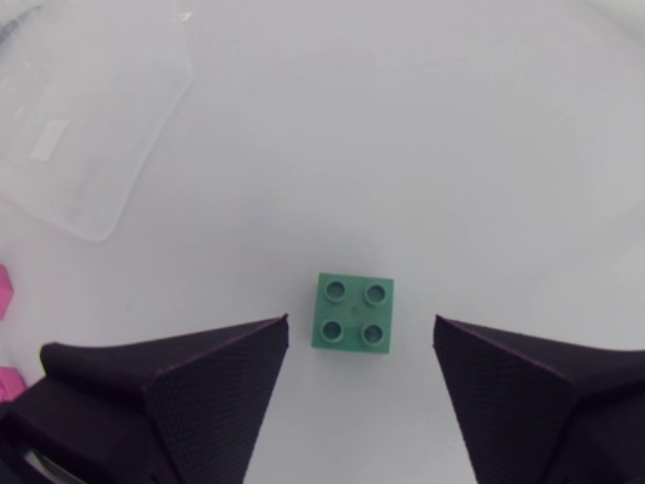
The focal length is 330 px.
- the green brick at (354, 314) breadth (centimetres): 3
